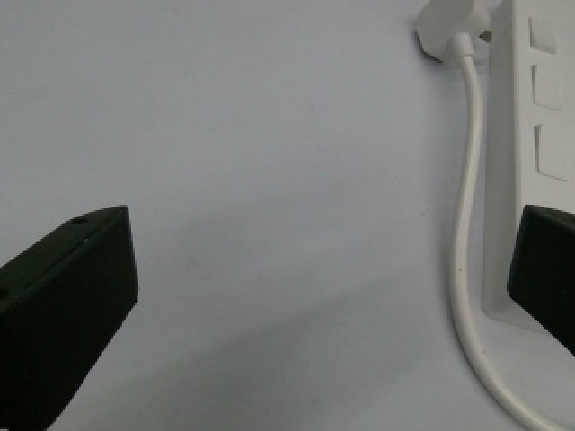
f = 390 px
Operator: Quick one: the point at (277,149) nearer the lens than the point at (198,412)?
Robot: No
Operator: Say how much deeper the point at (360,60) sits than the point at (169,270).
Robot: 7.0 cm
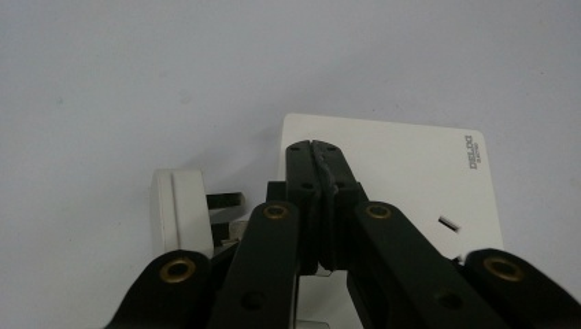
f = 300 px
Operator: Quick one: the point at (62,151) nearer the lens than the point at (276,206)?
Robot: No
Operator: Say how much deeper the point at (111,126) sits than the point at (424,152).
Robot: 2.9 cm
